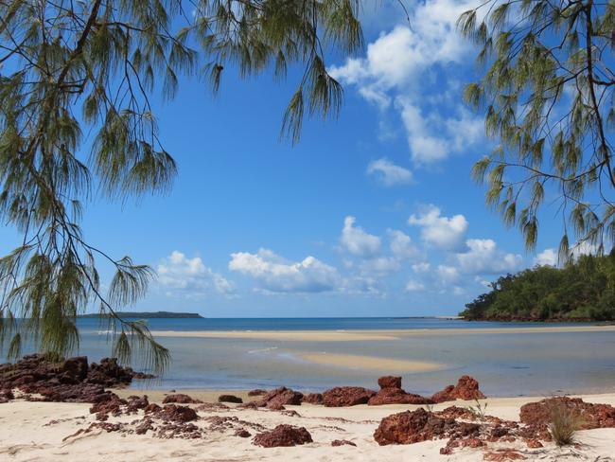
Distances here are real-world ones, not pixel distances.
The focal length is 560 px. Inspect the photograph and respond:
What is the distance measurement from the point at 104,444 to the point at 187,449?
3.32 ft

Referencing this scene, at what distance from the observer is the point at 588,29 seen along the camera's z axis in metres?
4.69

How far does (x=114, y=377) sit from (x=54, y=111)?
12417 mm

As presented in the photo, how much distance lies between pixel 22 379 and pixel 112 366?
2.73 meters

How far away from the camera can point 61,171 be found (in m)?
3.51

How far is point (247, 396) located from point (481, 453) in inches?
309

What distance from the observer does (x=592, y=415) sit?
568 centimetres

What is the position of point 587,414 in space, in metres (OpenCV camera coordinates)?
(2.83, 1.86, 5.70)

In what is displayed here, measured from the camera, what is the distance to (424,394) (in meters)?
12.1

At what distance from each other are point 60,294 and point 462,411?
4.95 m

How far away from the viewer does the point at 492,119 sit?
18.9ft

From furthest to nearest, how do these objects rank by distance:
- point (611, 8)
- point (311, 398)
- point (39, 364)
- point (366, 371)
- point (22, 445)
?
point (366, 371), point (39, 364), point (311, 398), point (22, 445), point (611, 8)

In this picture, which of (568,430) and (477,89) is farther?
(477,89)

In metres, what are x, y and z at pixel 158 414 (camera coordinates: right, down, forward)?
(-1.81, 2.22, 6.83)

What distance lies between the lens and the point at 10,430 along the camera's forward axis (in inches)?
282

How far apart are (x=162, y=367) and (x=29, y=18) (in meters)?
2.28

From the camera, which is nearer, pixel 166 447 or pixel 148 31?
pixel 148 31

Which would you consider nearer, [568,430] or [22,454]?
[568,430]

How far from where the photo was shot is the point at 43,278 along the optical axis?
10.4 feet

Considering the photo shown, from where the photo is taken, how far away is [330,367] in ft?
59.4

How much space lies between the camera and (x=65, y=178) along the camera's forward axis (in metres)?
3.51

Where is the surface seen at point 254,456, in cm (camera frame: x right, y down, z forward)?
(-49, 208, 519)

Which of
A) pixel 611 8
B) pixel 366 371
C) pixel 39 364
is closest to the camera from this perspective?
pixel 611 8
